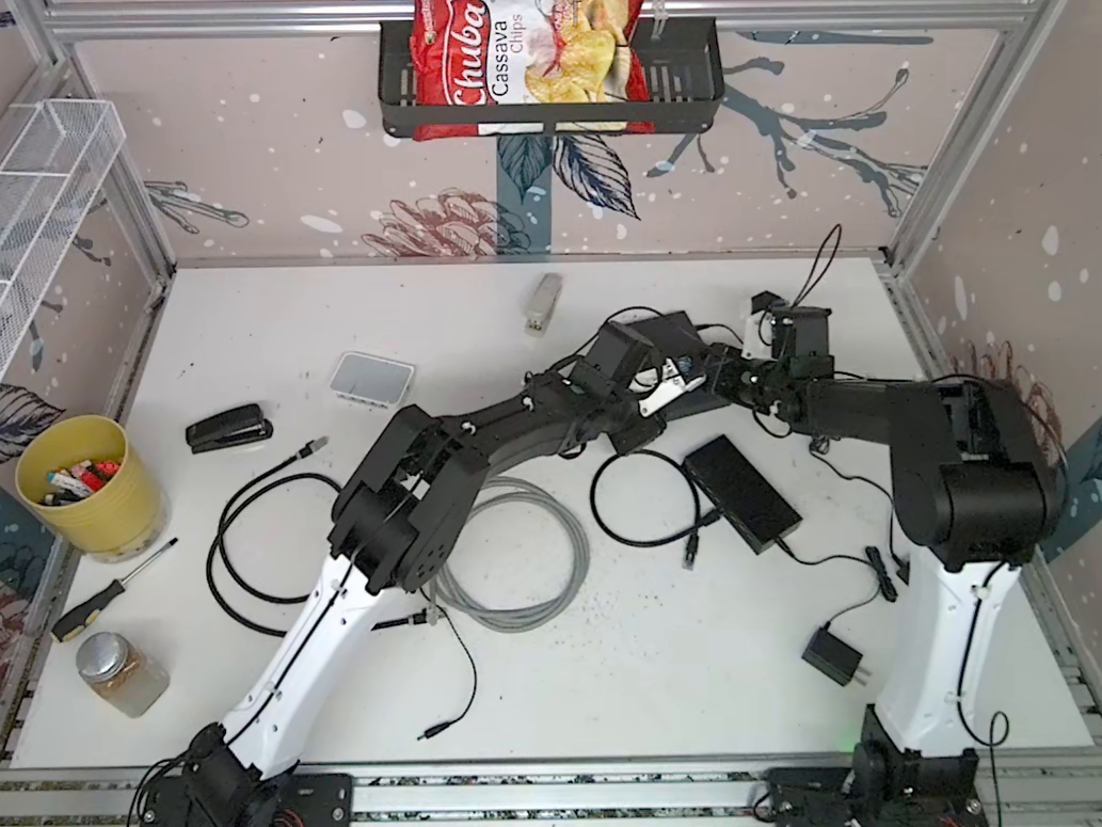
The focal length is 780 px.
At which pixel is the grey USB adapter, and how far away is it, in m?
(545, 292), 1.147 m
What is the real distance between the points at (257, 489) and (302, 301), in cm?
32.8
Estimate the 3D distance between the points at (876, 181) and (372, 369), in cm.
80.6
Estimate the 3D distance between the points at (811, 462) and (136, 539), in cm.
83.4
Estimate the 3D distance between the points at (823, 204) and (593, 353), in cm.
58.1
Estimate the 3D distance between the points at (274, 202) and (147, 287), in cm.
27.2
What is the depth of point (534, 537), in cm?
93.7
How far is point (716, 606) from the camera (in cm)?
88.7
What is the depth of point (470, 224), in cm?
123.5
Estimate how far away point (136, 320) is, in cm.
122.5
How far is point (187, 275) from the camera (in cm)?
123.7
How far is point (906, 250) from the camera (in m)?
1.233
